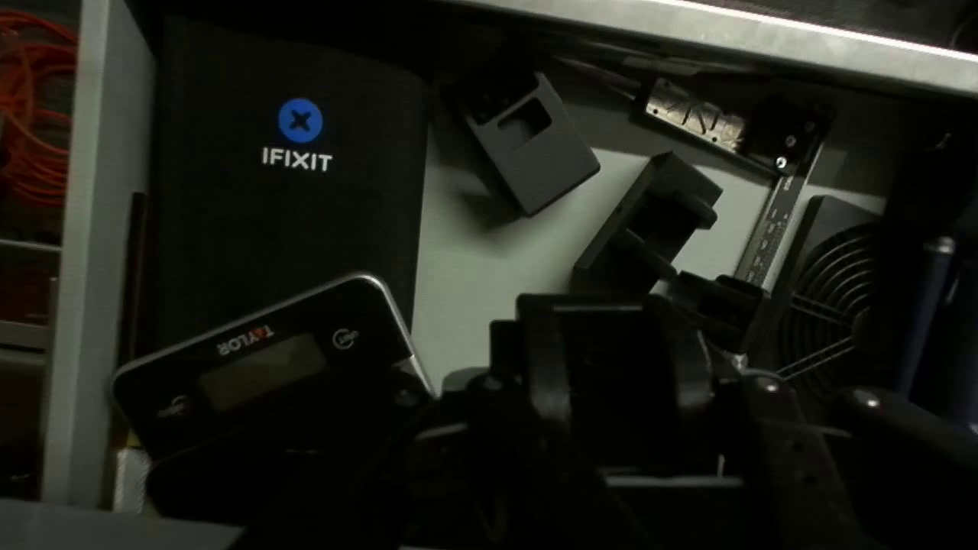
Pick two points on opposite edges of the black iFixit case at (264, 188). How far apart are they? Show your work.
Real size ≈ 13.6 cm
Edges: (151, 181), (421, 198)
Apparent size = √((421 − 151)² + (198 − 181)²) = 271 px
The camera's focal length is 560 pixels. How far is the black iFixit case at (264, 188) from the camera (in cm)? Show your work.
Depth = focal length × real size ÷ apparent size = 560 × 13.6 ÷ 271 = 28.1 cm
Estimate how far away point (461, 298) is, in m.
0.326
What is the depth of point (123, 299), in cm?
30.1
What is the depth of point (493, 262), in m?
0.325
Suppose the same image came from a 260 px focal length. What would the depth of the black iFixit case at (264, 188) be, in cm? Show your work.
Depth = focal length × real size ÷ apparent size = 260 × 13.6 ÷ 271 = 13.0 cm
